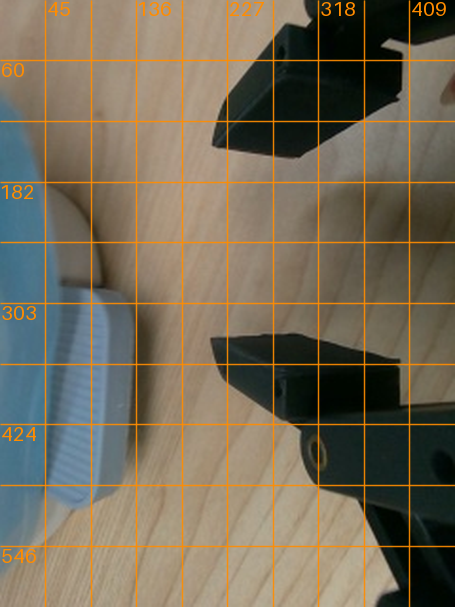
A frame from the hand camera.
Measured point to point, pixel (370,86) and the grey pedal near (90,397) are 107mm apart.
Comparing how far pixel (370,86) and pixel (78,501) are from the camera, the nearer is pixel (370,86).
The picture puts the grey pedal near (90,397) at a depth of 123mm.
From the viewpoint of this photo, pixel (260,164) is 133mm away.
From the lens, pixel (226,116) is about 88mm away.
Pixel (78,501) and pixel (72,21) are 199mm apart.
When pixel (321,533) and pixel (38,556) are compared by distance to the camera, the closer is pixel (321,533).
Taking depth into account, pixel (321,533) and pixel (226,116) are 115mm apart.
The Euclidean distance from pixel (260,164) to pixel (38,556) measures 190mm.
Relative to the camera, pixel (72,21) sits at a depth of 183mm.
